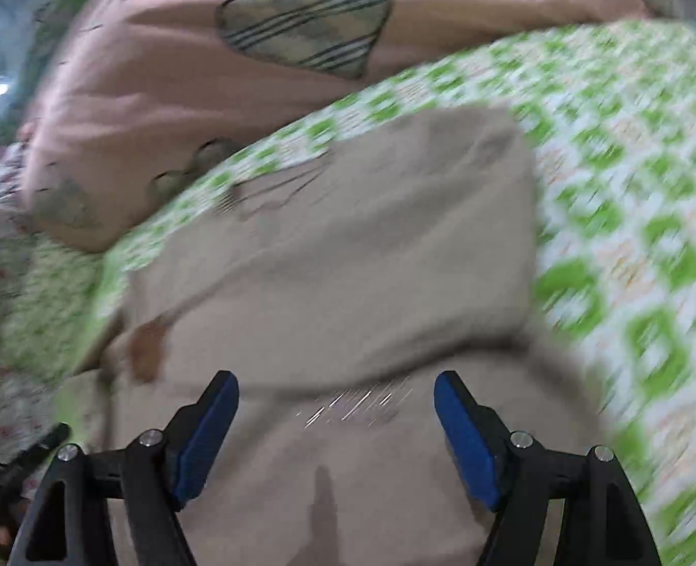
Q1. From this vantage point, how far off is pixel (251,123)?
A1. 0.379 m

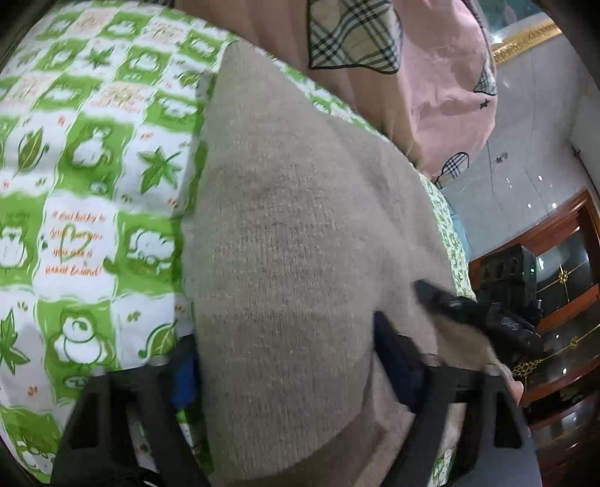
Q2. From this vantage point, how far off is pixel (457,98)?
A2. 0.338 m

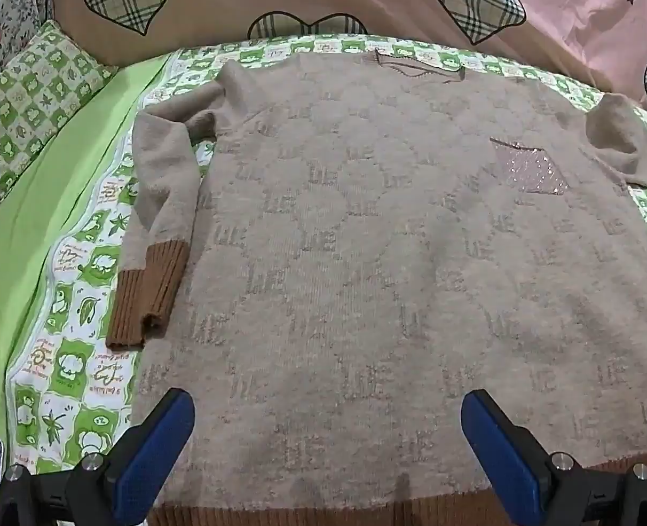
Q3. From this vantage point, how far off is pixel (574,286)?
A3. 0.187 m

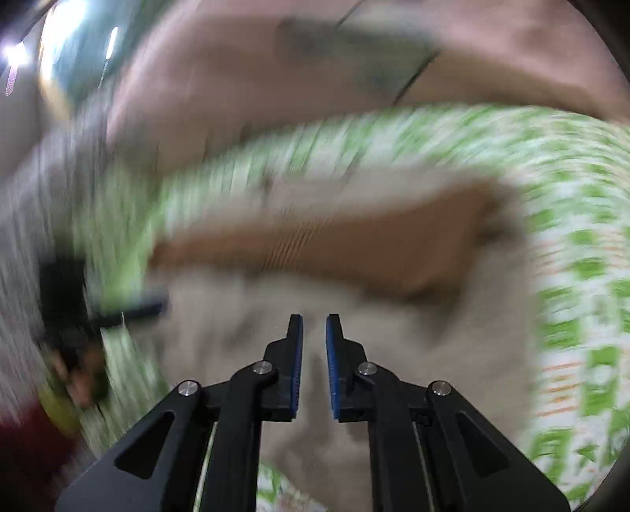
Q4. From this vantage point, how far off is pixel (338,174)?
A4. 0.273 m

